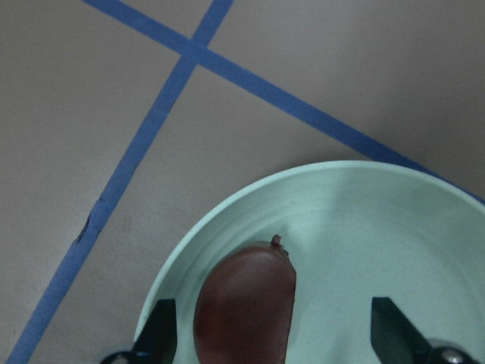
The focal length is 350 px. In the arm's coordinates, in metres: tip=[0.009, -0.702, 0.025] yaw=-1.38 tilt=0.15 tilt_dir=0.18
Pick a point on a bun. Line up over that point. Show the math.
Bun: pixel (244, 306)
Going straight down, the gripper lands at: (271, 309)
Error right in the image ≈ -0.013 m
Error up in the image ≈ 0.008 m
Image right, in the arm's axes = (cos(yaw), sin(yaw)) = (cos(-1.38), sin(-1.38)) = (0.190, -0.982)
Image up, in the arm's axes = (-sin(yaw), cos(yaw)) = (0.982, 0.190)
Move = error right × image right + error up × image up = -0.013 × (0.190, -0.982) + 0.008 × (0.982, 0.190) = (0.005, 0.014) m
Goal = tip + move = (0.009, -0.702) + (0.005, 0.014) = (0.014, -0.688) m
Distance to move = √(0.005² + 0.014²) = 0.015 m
Already lined up (within 0.02 m)? 0.015 < 0.02, so yes
